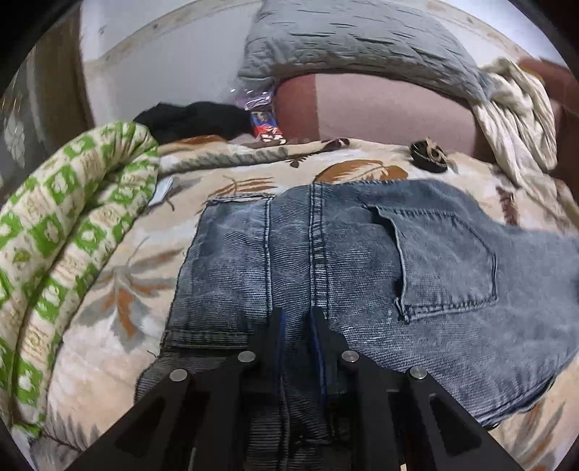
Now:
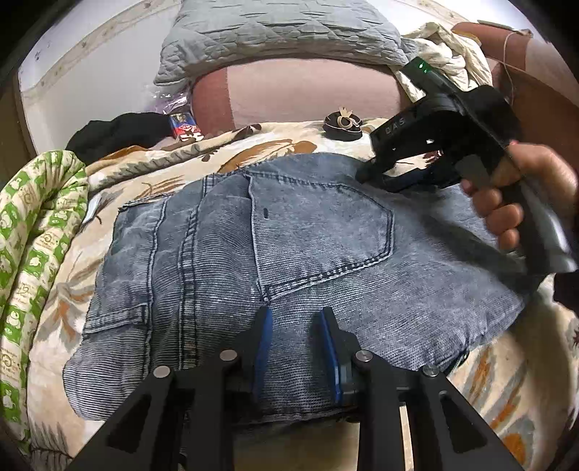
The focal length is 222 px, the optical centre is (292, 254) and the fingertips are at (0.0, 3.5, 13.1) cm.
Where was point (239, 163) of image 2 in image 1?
[335, 177]
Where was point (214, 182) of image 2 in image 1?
[322, 192]
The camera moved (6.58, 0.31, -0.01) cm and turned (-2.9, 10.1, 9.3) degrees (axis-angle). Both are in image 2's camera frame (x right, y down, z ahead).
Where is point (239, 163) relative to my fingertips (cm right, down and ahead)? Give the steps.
In image 1: (335, 177)
Lens distortion: too large to triangulate
Depth by eye ≈ 30.1 cm
Right of the camera ≈ -7.8 cm
Down from the camera ≈ -13.4 cm
Offset = (right, down, depth) - fingertips = (-7.8, -13.4, 30.1) - (0.0, 3.5, 13.1) = (-7.8, -16.9, 17.0) cm
Is that point where the fingertips would close? no
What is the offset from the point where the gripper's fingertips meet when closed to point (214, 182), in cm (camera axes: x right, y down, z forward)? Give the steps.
In image 1: (322, 192)
Lens distortion: too large to triangulate
Depth by eye ≈ 19.5 cm
Right of the camera ≈ -7.5 cm
Down from the camera ≈ -7.0 cm
Offset = (right, down, depth) - fingertips = (-7.5, -7.0, 19.5) - (0.0, 3.5, 13.1) = (-7.5, -10.5, 6.4) cm
Is that point where the fingertips would close? no
